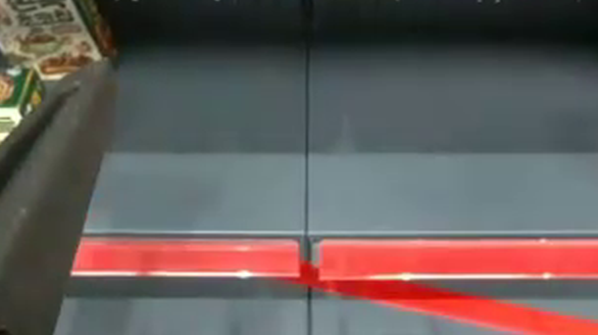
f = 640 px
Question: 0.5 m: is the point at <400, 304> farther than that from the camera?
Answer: yes

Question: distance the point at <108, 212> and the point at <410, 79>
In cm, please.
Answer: 35.9 cm

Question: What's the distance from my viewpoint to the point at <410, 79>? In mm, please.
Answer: 753 mm

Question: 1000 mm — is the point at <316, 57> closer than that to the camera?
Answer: yes

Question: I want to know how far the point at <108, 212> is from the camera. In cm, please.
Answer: 67.7 cm

